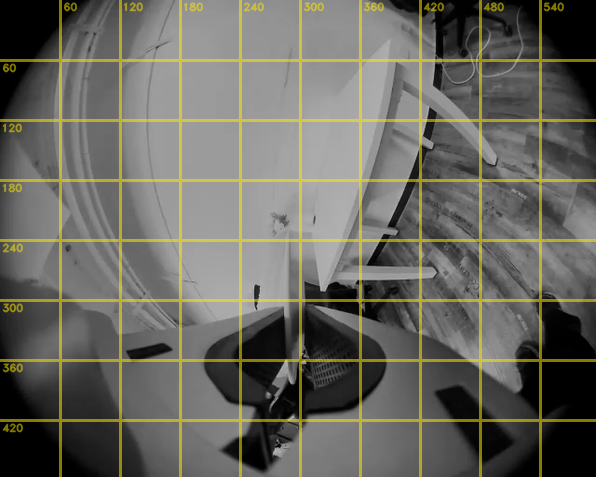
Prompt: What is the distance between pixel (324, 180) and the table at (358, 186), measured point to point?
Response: 47 cm

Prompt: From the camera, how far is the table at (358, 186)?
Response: 38 cm

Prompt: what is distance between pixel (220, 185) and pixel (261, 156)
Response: 40 cm

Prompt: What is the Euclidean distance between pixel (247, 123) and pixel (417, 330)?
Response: 187 cm

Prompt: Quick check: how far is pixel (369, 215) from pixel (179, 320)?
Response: 460 cm

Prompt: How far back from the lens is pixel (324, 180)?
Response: 80 cm

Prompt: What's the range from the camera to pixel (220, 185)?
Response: 98 cm

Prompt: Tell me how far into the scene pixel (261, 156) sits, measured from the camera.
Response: 87 cm

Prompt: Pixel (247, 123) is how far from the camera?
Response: 74 cm

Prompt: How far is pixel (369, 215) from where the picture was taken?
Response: 109 cm

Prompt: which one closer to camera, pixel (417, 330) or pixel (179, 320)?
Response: Pixel (417, 330)

